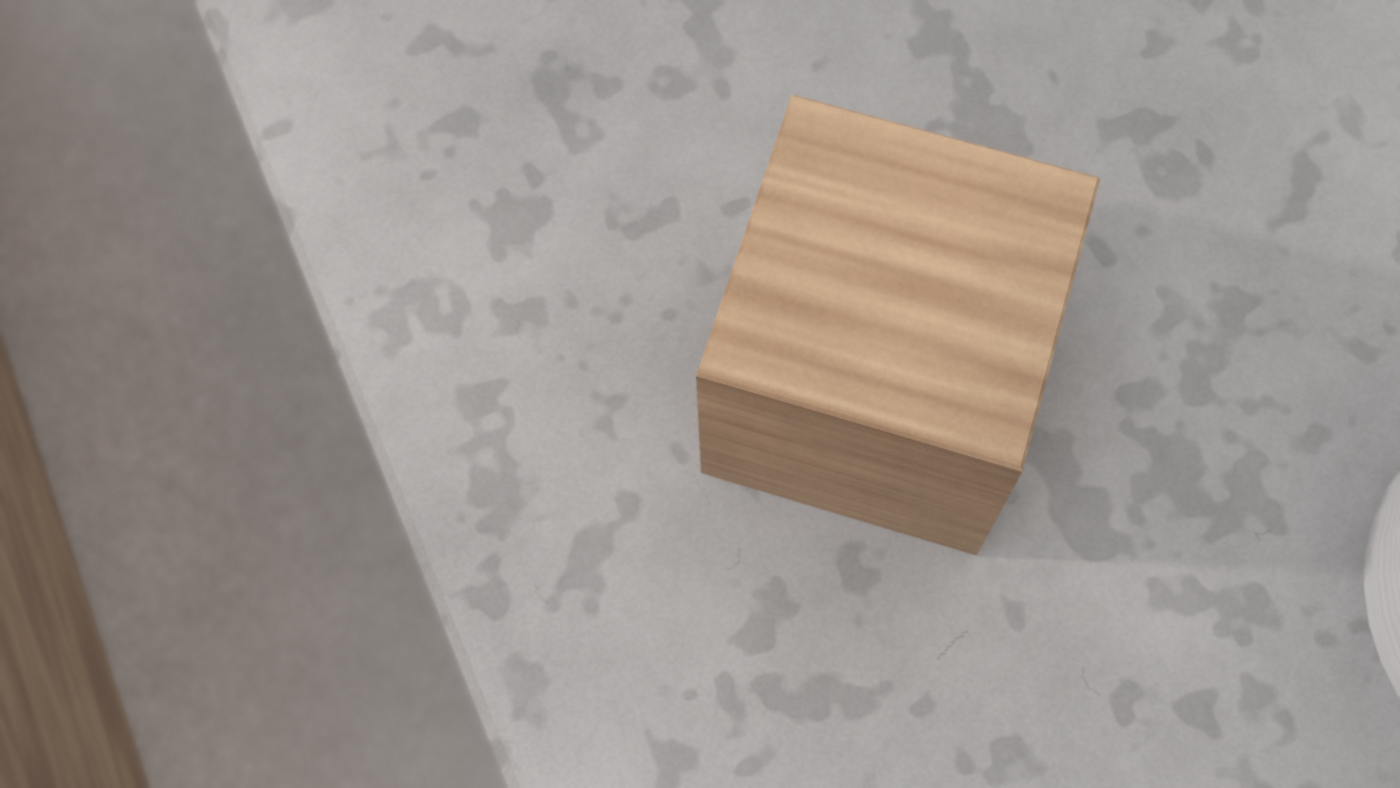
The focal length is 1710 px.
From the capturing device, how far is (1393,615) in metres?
0.262

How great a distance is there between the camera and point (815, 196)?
247 millimetres

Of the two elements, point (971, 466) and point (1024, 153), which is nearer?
point (971, 466)

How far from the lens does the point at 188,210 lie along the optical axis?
116.4 cm

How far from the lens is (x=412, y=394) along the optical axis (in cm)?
28.7

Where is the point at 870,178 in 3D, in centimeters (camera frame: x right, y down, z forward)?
(2.5, -3.1, 24.8)

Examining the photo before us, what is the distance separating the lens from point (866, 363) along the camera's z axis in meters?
0.238

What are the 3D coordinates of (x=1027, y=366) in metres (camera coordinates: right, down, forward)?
(0.045, -0.004, 0.238)

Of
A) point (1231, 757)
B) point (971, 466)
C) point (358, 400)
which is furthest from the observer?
point (358, 400)

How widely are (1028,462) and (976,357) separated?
4.9 cm

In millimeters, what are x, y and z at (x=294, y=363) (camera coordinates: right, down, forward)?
(-266, -20, 1125)

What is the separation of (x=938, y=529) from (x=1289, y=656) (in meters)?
0.059

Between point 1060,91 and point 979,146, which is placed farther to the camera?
point 1060,91

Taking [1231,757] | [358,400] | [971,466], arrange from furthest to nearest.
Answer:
[358,400], [1231,757], [971,466]

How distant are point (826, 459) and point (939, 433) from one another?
2.5 cm

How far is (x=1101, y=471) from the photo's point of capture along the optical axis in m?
0.281

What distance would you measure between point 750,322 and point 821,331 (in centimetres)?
1.0

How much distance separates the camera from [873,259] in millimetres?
243

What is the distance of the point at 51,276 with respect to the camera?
1149 mm

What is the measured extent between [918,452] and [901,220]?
0.034 metres

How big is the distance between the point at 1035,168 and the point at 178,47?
1.067 meters

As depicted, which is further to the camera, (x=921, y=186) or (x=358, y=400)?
(x=358, y=400)

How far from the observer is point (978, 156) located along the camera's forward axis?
0.249 meters
